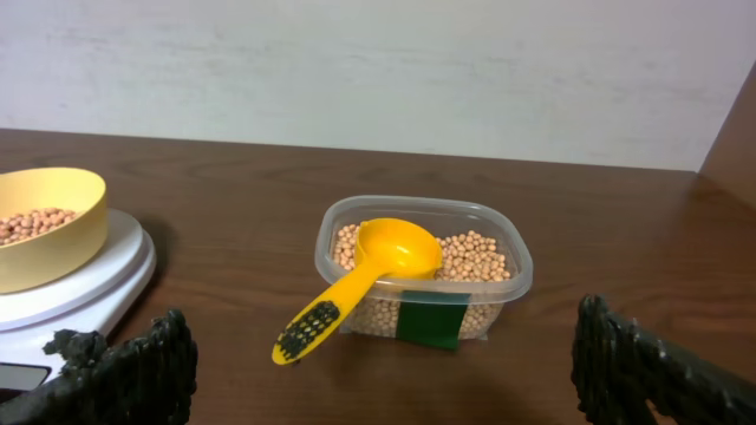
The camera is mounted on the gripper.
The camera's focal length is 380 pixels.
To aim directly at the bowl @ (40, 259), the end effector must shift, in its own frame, down.
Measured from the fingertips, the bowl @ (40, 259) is 27.3 cm away.
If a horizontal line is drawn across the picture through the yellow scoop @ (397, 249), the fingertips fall below it.
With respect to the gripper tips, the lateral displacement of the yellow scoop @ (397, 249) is 1.6 cm right.
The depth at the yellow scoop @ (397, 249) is 29.1 cm.
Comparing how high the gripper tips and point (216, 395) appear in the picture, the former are higher.
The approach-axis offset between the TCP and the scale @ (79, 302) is 14.5 cm.
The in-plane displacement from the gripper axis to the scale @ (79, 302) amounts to 21.1 cm left and 10.1 cm down.
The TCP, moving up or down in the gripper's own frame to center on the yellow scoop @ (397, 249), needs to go 7.7 cm down.
